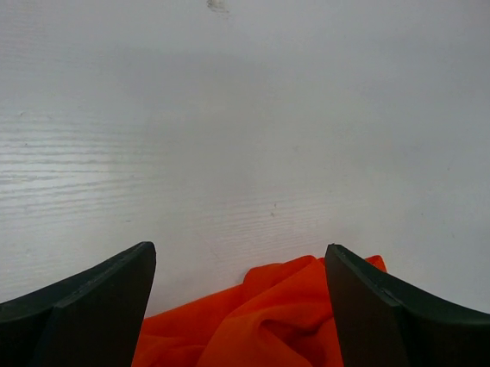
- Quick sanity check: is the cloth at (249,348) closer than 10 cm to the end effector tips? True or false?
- true
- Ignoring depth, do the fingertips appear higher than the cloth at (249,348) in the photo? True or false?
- true
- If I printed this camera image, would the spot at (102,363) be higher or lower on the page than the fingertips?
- lower
